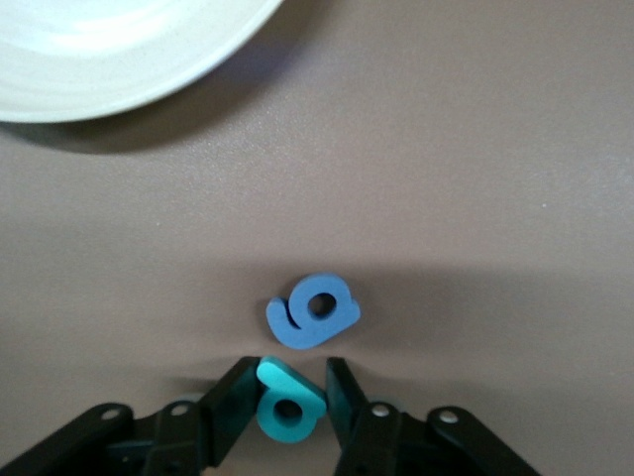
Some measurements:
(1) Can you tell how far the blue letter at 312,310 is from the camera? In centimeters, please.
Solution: About 15.3 cm
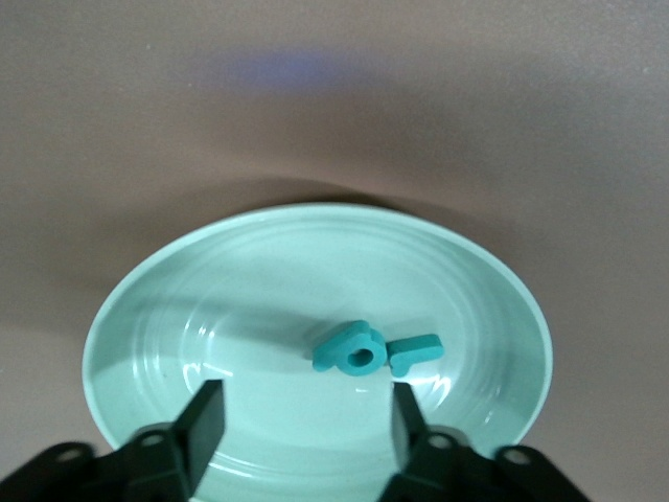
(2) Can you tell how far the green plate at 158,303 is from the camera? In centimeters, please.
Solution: About 16.3 cm
